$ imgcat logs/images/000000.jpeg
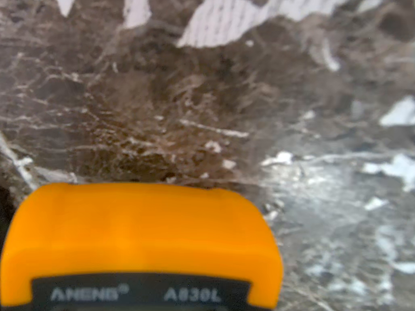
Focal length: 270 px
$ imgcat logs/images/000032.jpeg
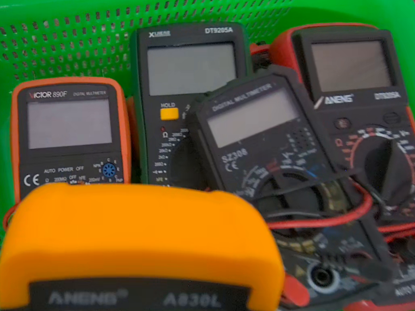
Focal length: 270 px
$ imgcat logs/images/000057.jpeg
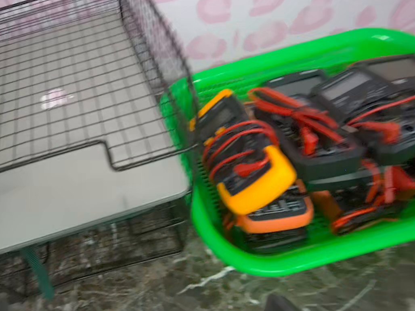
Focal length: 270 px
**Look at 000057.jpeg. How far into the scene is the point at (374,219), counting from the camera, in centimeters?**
34.6 centimetres

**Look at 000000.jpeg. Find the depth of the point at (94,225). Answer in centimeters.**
6.0 centimetres

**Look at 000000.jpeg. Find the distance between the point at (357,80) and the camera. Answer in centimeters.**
8.2 centimetres

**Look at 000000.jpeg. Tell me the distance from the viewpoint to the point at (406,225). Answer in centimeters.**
10.2 centimetres

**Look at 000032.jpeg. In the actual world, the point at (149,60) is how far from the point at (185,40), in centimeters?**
2.9 centimetres

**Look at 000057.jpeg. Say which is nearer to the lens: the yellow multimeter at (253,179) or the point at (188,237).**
The yellow multimeter at (253,179)

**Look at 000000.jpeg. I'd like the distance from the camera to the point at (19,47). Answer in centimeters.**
7.3 centimetres

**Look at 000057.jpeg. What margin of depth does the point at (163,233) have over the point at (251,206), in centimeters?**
9.8 centimetres

